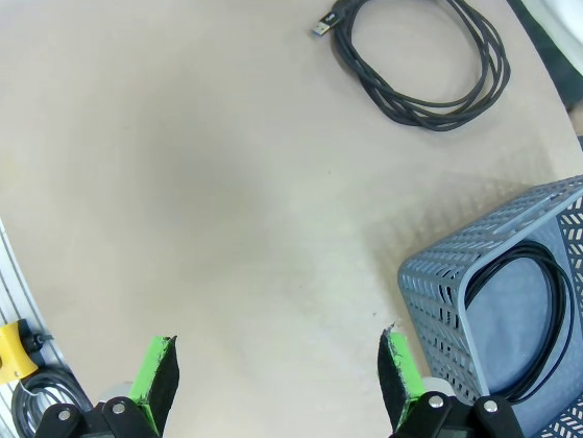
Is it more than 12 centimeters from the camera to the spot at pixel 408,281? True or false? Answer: True.
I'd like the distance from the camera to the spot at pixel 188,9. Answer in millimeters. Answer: It's roughly 309 millimeters from the lens.
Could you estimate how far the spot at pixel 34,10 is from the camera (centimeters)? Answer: Somewhere near 29.2 centimeters.
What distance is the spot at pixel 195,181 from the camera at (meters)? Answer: Approximately 0.307 meters.
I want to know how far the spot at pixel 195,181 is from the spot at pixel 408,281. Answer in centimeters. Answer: I'd say 19.5 centimeters.
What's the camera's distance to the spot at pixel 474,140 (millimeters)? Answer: Roughly 334 millimeters.
